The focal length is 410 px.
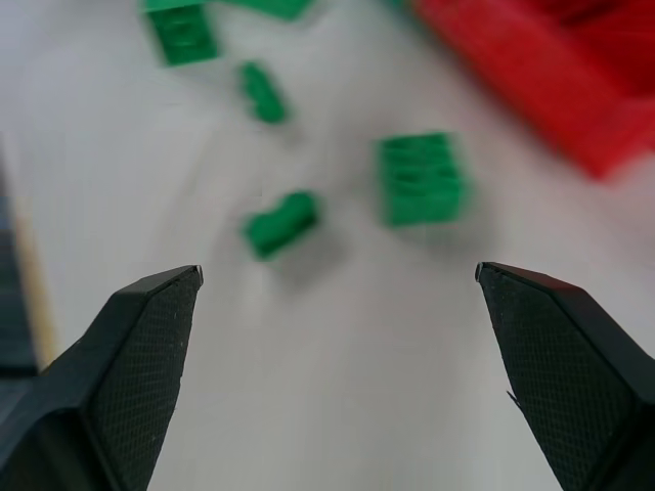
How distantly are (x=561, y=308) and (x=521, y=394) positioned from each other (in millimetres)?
22

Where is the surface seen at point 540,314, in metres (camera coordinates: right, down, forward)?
(0.041, 0.013, 0.076)

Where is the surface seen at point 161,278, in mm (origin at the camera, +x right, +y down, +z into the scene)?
(-34, 7, 86)

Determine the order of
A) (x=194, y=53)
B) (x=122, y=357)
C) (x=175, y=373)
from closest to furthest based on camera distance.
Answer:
(x=122, y=357)
(x=175, y=373)
(x=194, y=53)

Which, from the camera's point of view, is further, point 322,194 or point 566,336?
point 322,194

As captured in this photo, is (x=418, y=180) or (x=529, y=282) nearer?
(x=529, y=282)

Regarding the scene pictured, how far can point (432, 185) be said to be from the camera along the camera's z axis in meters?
0.16

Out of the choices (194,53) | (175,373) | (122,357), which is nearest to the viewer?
(122,357)

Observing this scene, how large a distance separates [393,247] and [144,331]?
0.11 m

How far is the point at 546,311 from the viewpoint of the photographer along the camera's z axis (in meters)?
0.07

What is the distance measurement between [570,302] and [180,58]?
21.4 cm

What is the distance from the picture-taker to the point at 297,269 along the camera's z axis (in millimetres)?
163

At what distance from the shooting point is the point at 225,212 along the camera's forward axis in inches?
7.01

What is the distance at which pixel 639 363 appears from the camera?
6.0cm

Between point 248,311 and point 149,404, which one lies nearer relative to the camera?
point 149,404

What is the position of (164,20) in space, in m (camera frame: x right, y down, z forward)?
(-0.077, -0.109, 0.196)

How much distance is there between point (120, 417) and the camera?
61 millimetres

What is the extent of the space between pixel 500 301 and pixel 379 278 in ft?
0.22

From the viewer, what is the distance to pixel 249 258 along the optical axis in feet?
0.55

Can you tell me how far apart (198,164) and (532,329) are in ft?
0.53

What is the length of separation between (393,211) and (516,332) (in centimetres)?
8.7

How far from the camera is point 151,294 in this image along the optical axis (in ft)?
0.25

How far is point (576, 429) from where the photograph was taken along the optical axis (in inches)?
2.59
